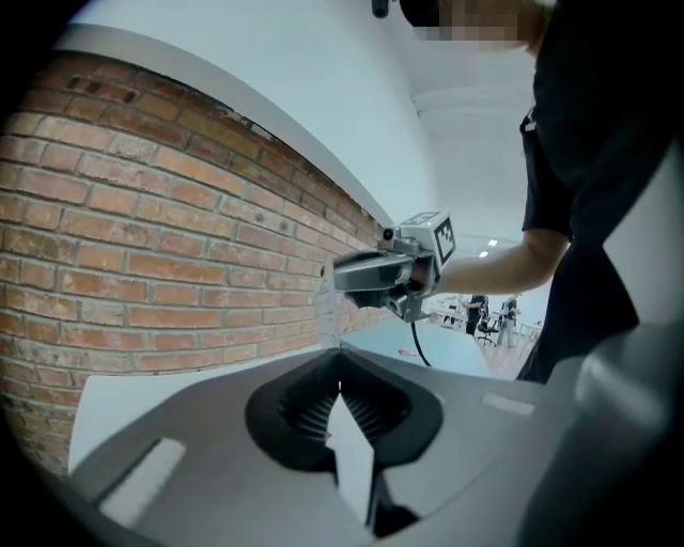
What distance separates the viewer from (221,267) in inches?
13.96

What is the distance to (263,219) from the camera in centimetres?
42.4

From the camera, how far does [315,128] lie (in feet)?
1.087

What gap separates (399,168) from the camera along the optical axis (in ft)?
2.619

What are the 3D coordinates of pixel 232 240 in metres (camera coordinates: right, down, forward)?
(-0.278, -0.083, 0.367)

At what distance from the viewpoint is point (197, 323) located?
315 mm

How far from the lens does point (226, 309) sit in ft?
1.234

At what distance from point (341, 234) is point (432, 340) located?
0.982 m

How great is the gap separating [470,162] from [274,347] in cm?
323.0

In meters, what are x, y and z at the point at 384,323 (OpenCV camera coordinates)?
(0.370, 0.425, 1.311)

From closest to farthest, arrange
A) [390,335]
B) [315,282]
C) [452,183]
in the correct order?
[315,282]
[390,335]
[452,183]

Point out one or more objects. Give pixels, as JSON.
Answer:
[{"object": "small white packet", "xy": [351, 449]}]

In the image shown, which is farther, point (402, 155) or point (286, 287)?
point (402, 155)

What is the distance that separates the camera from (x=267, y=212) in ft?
1.408

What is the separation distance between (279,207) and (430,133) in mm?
2435

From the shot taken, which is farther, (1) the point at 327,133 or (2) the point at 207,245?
(1) the point at 327,133

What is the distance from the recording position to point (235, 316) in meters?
0.399

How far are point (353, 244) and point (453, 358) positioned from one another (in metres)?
0.858
